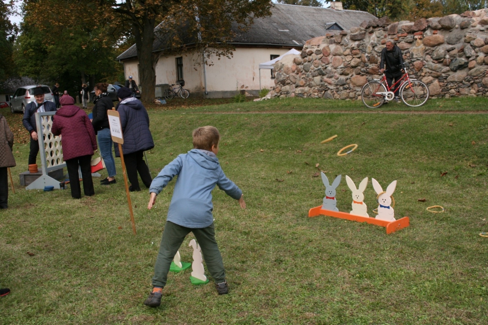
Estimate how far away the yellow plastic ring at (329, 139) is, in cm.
1031.2
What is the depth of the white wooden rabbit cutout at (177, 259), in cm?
459.0
